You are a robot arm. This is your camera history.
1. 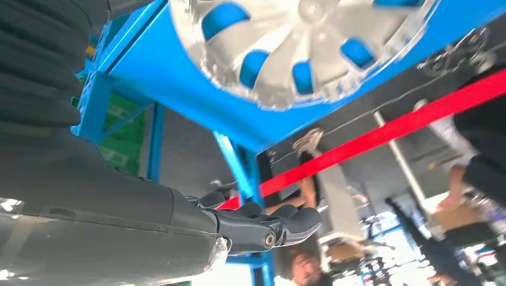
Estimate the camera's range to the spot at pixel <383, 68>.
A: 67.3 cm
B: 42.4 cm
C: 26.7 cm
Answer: B
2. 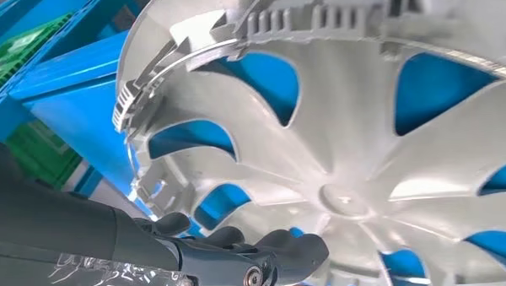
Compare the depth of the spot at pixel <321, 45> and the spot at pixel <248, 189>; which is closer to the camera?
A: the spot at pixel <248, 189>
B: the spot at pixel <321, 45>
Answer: B
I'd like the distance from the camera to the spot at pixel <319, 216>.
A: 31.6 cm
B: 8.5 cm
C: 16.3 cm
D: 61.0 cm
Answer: A
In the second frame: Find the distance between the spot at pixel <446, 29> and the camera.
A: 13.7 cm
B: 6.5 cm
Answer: A
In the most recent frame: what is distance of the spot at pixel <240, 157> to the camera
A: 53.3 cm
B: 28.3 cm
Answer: B
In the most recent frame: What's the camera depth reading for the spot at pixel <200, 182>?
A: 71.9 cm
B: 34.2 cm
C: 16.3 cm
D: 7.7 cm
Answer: B
